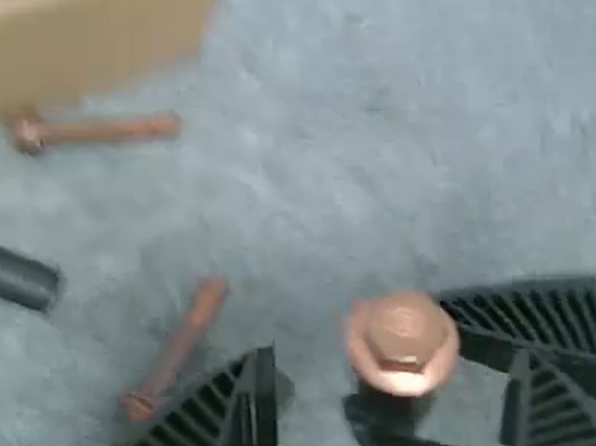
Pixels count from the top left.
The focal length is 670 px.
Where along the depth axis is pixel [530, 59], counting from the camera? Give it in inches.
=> 18.2
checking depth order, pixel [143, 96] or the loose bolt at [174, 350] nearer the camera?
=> loose bolt at [174, 350]
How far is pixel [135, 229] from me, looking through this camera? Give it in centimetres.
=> 30.1
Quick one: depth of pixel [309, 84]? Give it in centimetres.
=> 38.1
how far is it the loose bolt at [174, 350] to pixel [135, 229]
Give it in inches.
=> 2.5
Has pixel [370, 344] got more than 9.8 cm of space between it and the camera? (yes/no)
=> yes
